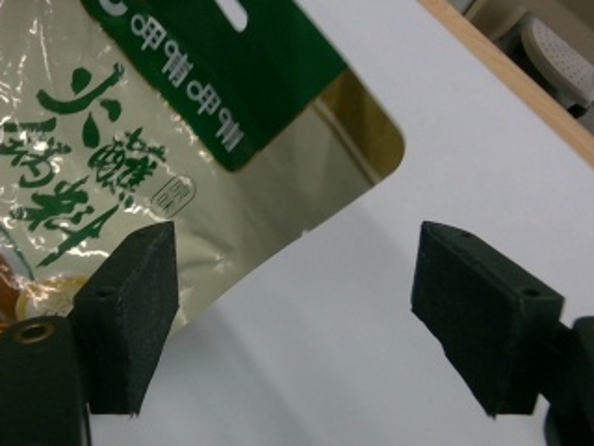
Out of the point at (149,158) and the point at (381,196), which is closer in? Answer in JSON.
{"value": "point at (149,158)"}
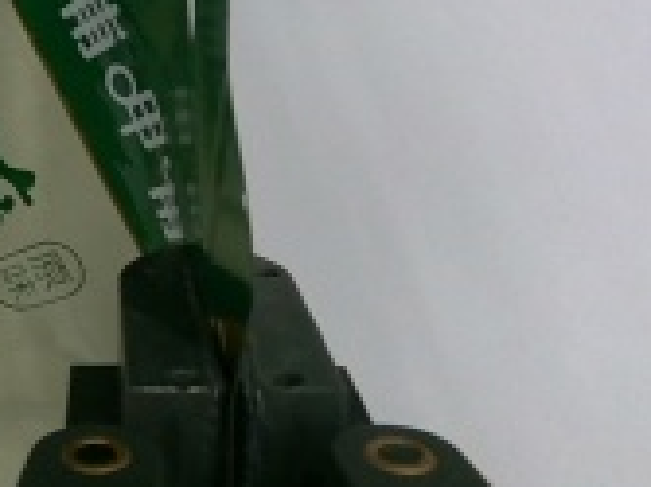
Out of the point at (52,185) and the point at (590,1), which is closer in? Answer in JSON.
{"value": "point at (52,185)"}
